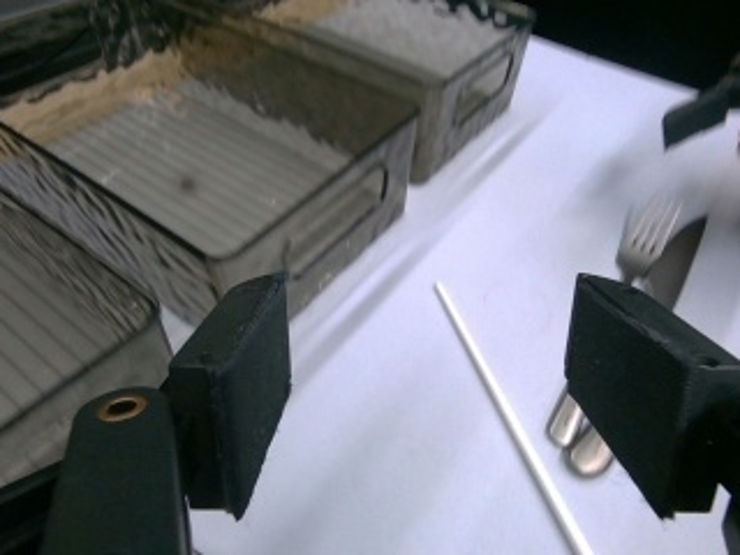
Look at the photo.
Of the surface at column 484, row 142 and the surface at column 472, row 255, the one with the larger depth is the surface at column 484, row 142.
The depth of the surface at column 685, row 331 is 7.4 centimeters.
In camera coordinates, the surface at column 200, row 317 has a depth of 25.1 centimeters.
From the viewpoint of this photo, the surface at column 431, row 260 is 31.0 centimeters away.
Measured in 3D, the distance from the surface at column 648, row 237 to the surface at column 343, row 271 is 20.5 centimeters.
